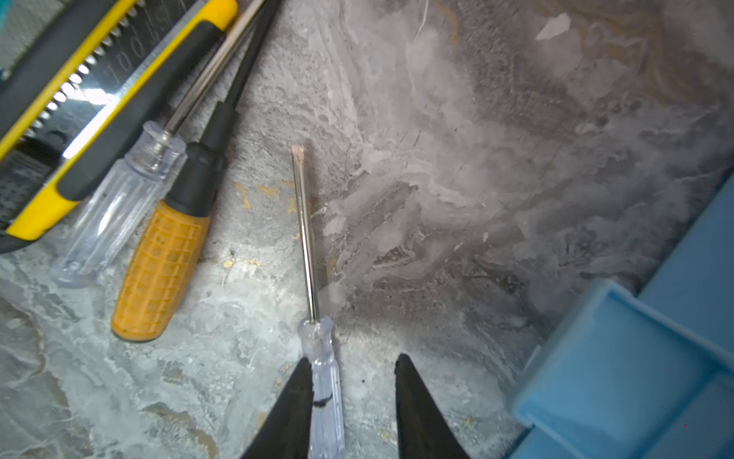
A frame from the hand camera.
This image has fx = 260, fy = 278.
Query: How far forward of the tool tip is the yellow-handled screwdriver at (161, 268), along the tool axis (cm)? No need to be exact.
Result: About 2 centimetres along the axis.
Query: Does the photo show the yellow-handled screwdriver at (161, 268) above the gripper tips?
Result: Yes.
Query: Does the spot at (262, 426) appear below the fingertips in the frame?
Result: Yes.
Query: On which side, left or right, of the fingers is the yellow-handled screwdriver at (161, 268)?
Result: Looks like left.
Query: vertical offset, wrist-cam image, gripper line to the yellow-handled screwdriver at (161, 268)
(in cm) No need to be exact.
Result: Shift 3 centimetres up to line up.
